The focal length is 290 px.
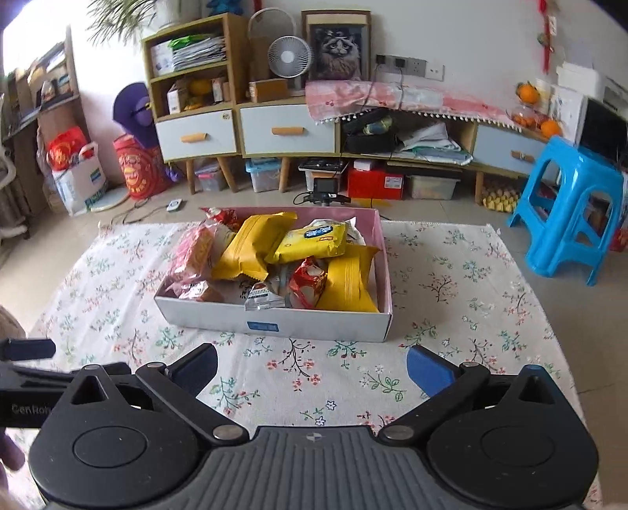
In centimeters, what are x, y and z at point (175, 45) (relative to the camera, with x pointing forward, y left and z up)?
(75.7, 54.0, 89.3)

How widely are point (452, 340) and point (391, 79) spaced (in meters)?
1.190

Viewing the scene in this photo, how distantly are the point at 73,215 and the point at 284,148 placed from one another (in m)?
1.374

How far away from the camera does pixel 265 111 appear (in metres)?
0.948

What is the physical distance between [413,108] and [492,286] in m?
0.844

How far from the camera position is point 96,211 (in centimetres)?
126.7

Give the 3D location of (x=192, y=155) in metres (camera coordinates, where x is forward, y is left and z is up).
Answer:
(1.085, 0.523, 0.520)

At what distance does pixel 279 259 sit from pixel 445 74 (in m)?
1.256

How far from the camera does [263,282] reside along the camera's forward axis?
300 millimetres

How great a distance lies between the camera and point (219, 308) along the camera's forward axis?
0.278 meters

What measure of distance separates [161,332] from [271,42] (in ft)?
3.752

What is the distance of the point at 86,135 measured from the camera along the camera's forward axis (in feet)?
4.007

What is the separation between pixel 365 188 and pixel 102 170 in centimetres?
152.5

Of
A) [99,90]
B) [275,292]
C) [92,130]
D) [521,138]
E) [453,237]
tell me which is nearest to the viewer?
[275,292]

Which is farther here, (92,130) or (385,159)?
(92,130)

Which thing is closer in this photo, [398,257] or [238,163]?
[398,257]

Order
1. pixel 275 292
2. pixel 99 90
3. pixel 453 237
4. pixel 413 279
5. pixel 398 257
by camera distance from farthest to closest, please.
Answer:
pixel 99 90 → pixel 453 237 → pixel 398 257 → pixel 413 279 → pixel 275 292

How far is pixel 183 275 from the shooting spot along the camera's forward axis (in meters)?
0.285

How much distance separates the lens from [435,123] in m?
0.971

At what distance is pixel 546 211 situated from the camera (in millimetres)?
941

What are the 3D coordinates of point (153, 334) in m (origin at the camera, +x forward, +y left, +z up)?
(0.308, 0.195, -0.068)

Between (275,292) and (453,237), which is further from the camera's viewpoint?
(453,237)

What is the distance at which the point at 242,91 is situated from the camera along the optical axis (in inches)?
37.73
